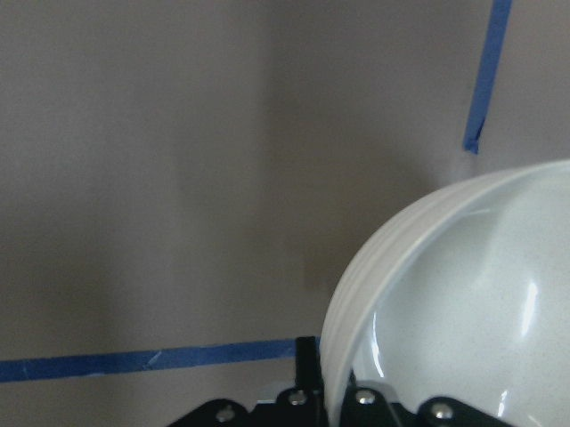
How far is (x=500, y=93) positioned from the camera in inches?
7.40

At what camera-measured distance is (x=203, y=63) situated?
0.15 m

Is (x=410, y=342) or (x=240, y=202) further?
(x=410, y=342)

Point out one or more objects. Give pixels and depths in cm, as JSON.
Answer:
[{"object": "bowl", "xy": [462, 294], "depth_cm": 19.4}]

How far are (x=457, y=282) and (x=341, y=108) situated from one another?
98mm

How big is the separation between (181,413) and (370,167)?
0.12 meters

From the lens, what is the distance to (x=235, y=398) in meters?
0.19

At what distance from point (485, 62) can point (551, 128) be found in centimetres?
5.3

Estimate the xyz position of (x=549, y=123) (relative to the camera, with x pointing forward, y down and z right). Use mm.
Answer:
(200, -44, 127)

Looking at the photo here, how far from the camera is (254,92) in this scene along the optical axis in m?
0.16

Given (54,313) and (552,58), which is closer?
(54,313)

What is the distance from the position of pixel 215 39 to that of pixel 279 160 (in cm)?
5.1

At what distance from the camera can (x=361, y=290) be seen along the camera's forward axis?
5.25 inches

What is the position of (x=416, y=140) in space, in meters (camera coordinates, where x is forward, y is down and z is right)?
(0.182, -0.032, 0.056)

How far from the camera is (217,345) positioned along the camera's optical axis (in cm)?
18.3

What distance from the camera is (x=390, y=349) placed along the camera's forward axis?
19.6 cm

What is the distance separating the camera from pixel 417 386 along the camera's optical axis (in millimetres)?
197

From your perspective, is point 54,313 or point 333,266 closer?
point 54,313
